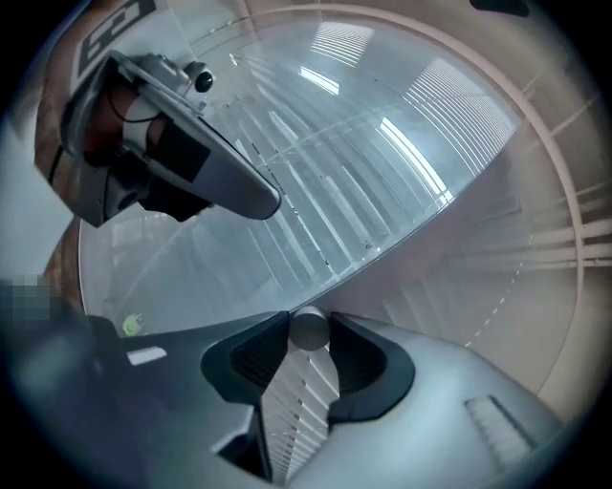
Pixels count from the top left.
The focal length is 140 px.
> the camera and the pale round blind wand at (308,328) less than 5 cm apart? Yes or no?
no
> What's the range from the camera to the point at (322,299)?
10.9 cm
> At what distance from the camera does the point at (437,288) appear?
13.3 cm
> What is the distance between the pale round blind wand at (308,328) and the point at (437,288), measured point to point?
15.9 cm
